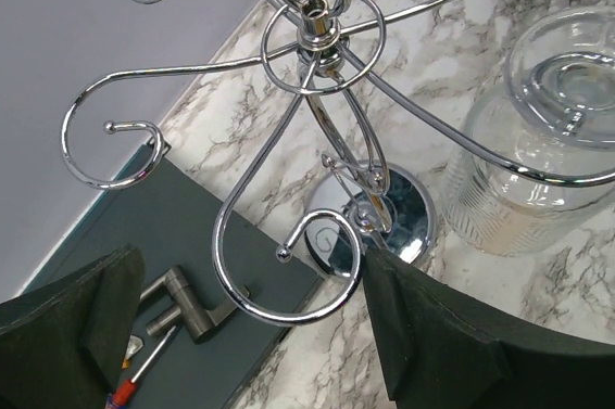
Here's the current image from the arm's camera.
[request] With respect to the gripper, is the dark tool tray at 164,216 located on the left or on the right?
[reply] left
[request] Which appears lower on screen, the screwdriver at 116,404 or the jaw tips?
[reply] the screwdriver at 116,404
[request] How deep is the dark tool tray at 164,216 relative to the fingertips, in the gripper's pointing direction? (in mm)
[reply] 233
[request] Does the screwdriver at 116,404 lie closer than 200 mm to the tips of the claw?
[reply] no
